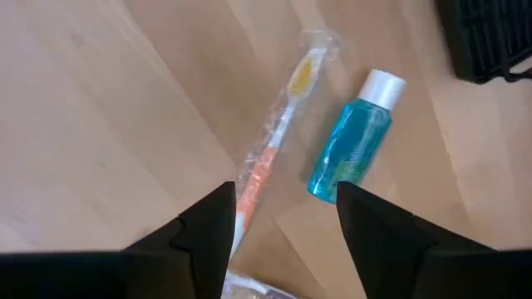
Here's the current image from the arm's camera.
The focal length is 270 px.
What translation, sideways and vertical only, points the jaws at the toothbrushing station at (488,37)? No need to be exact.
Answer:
13 centimeters to the right, 6 centimeters up
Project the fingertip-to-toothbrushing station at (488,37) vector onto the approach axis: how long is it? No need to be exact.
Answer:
9 centimeters
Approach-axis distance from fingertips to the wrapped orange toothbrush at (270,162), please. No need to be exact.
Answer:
7 centimeters
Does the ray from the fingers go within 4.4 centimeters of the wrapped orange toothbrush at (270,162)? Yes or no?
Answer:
yes
